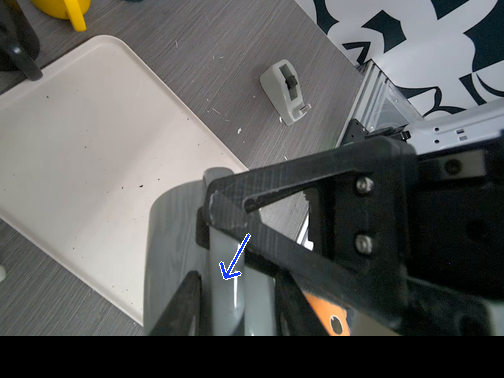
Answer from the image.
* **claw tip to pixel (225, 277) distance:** 15 millimeters.
